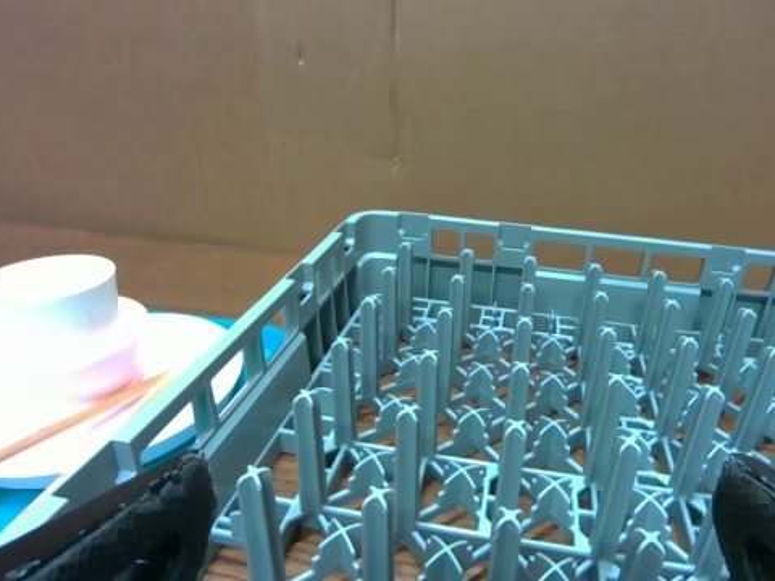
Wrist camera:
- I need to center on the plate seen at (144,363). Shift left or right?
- Left
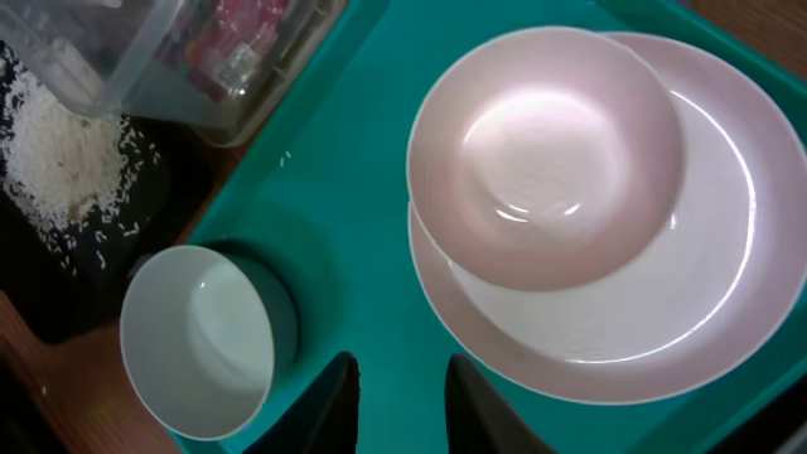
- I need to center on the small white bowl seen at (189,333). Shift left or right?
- Left
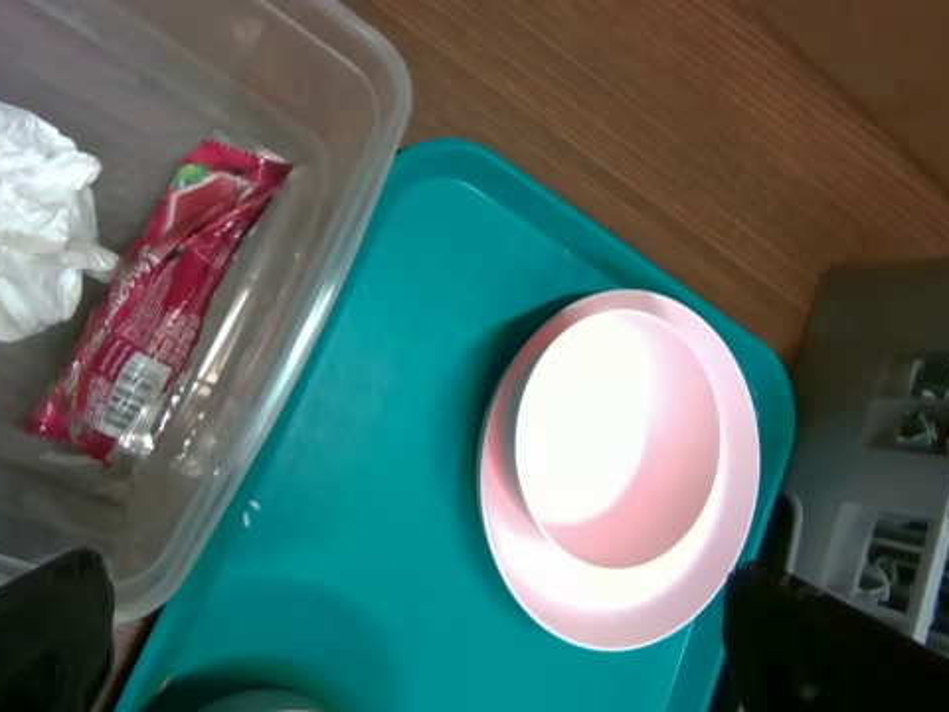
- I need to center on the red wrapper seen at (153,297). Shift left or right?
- Left
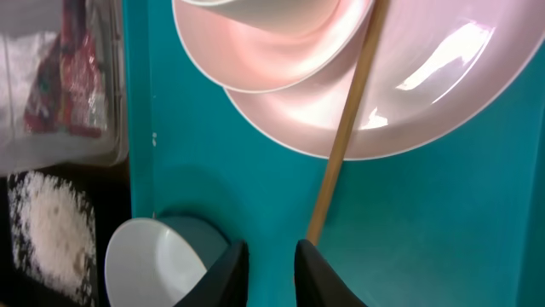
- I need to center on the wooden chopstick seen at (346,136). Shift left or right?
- Right
